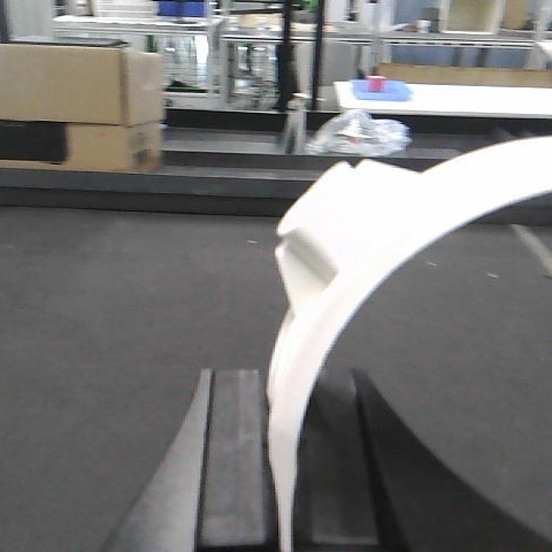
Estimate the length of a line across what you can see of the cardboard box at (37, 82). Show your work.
Real size ≈ 12.8 cm
Edge pixels: (36, 119), (40, 46)
Apparent size = √((40 - 36)² + (119 - 46)²) = 73 px
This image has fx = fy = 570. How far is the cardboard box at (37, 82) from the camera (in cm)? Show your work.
Depth = focal length · real size / apparent size = 570 · 12.8 / 73 = 99.9 cm
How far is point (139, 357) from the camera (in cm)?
68.9
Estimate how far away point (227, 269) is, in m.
0.888
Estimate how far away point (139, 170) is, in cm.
111.2
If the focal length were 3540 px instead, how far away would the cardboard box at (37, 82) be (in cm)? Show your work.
Depth = focal length · real size / apparent size = 3540 · 12.8 / 73 = 620.7 cm
